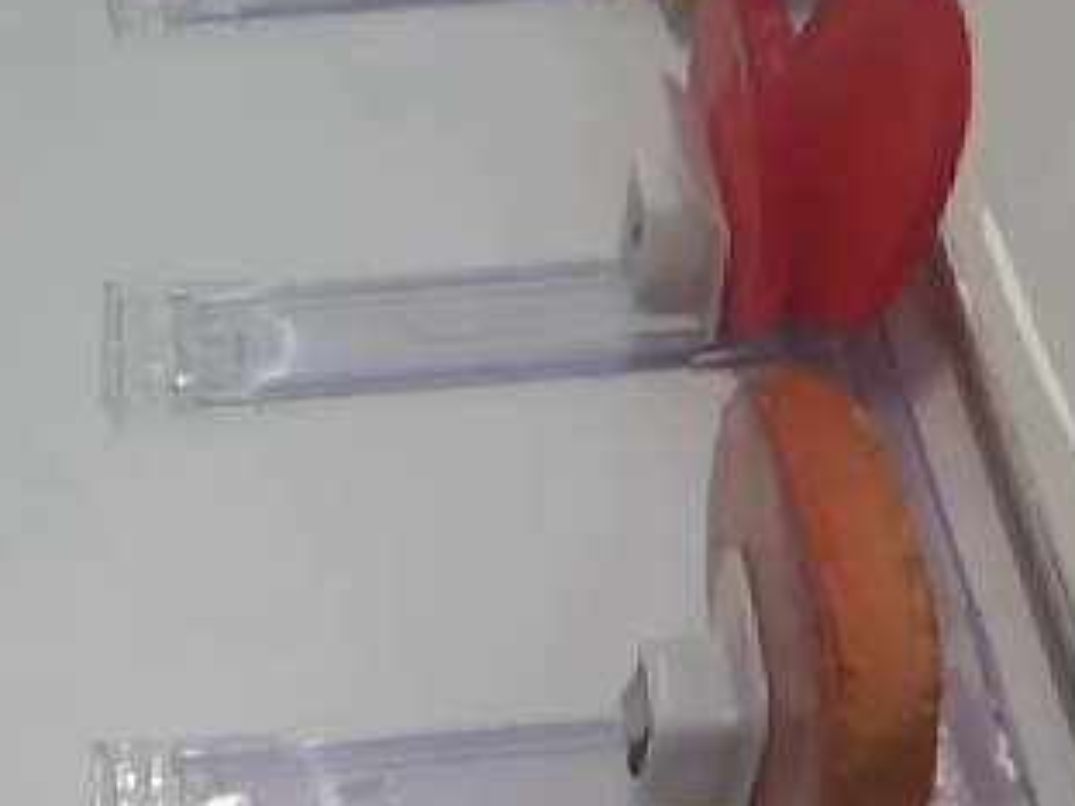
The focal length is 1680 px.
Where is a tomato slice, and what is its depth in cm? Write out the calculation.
Location: (887, 56)
Edge pixels: (789, 130), (959, 160)
Span in pixels = sqrt((959 - 789)**2 + (160 - 130)**2) = 173 px
True span ~ 3.6 cm
Distance from the camera = focal length * true span / span in pixels = 1680 * 3.6 / 173 = 35.0 cm
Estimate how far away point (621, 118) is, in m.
0.453
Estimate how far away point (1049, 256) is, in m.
0.425
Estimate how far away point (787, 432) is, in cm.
27.9
